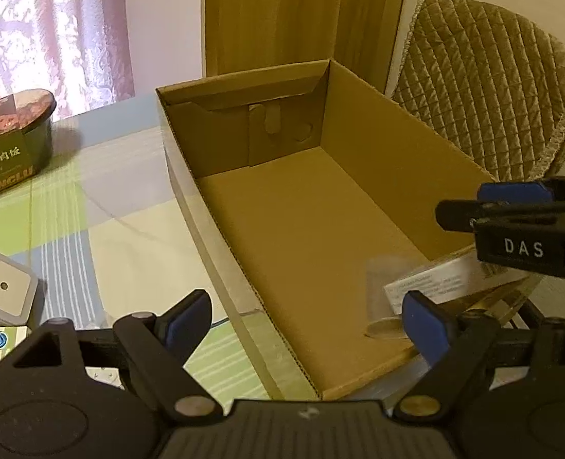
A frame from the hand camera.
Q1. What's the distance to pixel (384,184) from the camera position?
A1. 40.7cm

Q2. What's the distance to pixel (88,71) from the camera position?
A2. 123.3cm

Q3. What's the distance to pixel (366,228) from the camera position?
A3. 40.9cm

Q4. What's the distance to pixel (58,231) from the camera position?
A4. 38.3cm

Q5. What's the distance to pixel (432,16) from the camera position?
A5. 66.0cm

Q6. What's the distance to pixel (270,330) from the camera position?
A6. 18.8cm

